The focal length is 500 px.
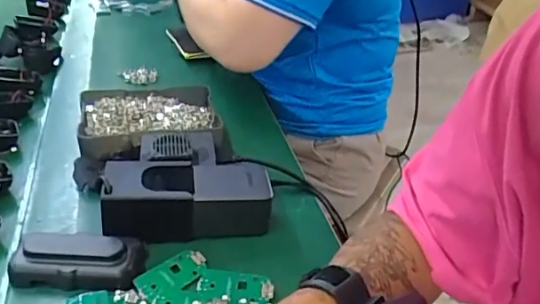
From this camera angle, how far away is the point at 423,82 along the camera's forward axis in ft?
8.395

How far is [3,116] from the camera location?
2.025 feet

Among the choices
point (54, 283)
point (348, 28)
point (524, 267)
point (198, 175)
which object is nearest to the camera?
point (524, 267)

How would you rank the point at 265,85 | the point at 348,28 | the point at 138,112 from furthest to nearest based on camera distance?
the point at 265,85 → the point at 348,28 → the point at 138,112

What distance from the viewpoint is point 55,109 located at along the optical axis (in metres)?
0.711

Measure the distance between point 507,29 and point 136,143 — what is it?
7.391ft

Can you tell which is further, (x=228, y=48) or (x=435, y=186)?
(x=228, y=48)

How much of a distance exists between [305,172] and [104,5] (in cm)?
57.4

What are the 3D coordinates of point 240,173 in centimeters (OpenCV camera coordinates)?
(-2.9, 2.2, 49.8)

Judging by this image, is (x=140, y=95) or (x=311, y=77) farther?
(x=311, y=77)

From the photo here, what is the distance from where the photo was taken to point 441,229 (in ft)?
1.293

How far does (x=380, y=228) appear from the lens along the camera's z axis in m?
0.416

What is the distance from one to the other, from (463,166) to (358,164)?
479 mm

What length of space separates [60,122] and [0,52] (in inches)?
7.99

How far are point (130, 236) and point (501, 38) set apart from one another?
232.1 centimetres

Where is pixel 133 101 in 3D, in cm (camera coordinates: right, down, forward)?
(-17.1, -6.3, 63.2)

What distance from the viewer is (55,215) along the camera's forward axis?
496 mm

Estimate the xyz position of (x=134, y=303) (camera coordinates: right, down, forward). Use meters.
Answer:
(-0.109, 0.122, 0.407)

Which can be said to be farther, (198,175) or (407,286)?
(198,175)

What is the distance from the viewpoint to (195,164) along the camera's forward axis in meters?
0.501

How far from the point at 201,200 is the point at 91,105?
0.792 ft

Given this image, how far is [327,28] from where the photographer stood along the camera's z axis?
2.328ft

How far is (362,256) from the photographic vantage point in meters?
0.380
